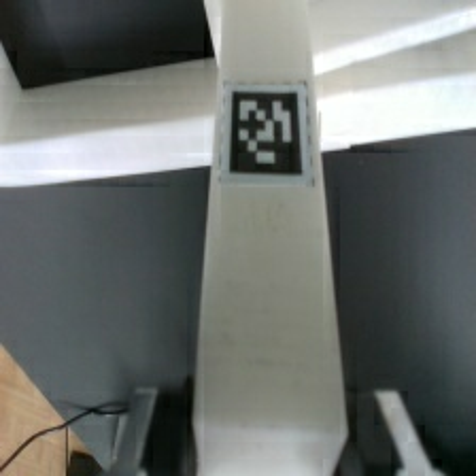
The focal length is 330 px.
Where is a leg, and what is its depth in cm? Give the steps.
Position in the image: (266, 277)
Endpoints: (207, 238), (328, 238)
Size in the image = 328 - 207 = 121 px
Actual size ≈ 2.9 cm
Depth = focal length · actual size / size in the image = 330 · 2.9 / 121 = 7.9 cm
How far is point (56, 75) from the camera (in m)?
0.214
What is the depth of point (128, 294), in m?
0.328
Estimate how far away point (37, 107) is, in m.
0.211
